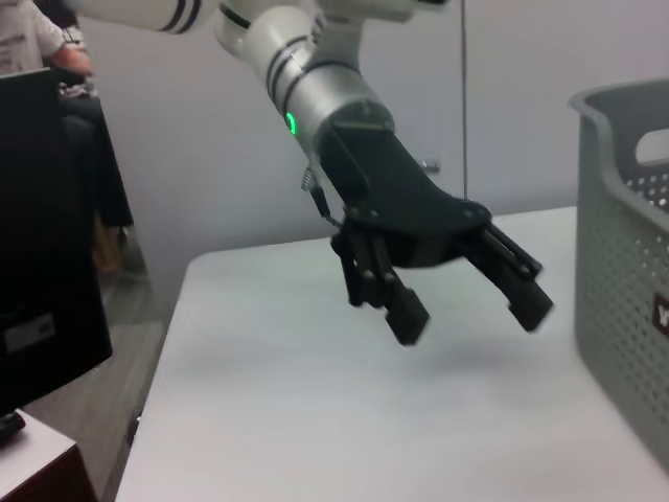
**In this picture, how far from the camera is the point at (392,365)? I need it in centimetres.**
49.7 centimetres, roughly.

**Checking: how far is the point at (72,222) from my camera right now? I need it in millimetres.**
668 millimetres from the camera.

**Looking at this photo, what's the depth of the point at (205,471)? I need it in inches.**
Roughly 16.5 inches from the viewpoint.

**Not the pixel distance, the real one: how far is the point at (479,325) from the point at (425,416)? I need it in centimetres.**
That's roughly 11.9 centimetres.

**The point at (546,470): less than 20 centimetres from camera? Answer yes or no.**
no

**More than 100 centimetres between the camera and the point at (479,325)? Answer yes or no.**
no

